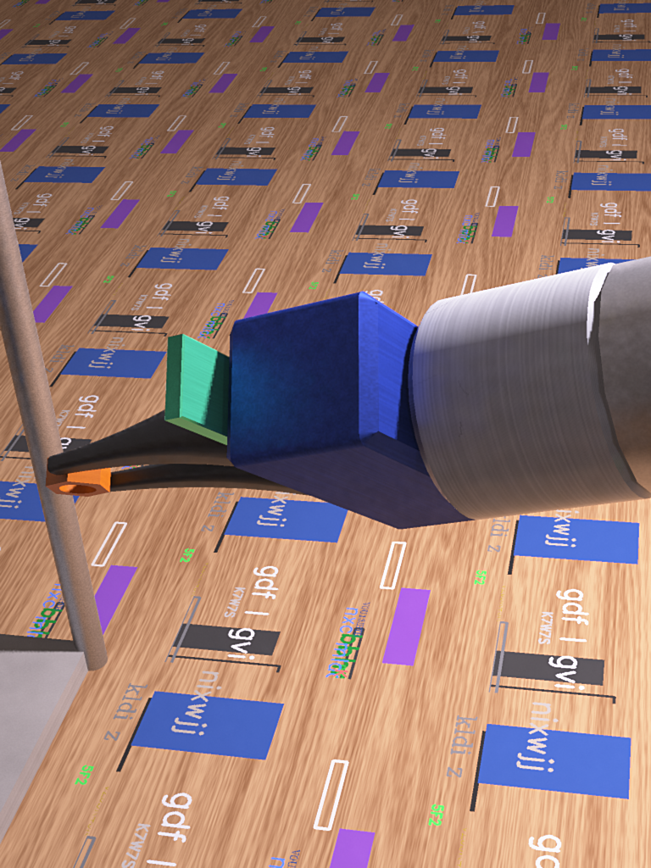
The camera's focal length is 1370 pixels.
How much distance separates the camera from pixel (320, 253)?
Around 4.2 ft.

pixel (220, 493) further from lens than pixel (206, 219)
no

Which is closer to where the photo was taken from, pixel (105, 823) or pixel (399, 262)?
Pixel (105, 823), by the look of it.

